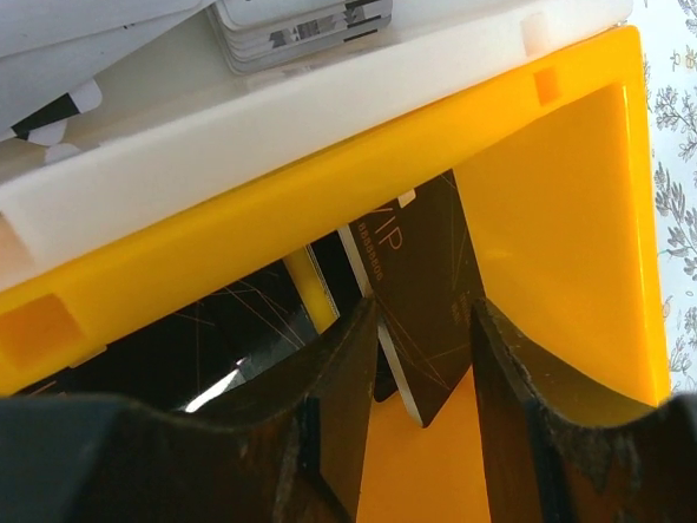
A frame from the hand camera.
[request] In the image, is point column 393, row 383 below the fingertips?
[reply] Yes.
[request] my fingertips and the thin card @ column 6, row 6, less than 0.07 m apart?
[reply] No.
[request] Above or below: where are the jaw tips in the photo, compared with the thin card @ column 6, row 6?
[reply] Below.
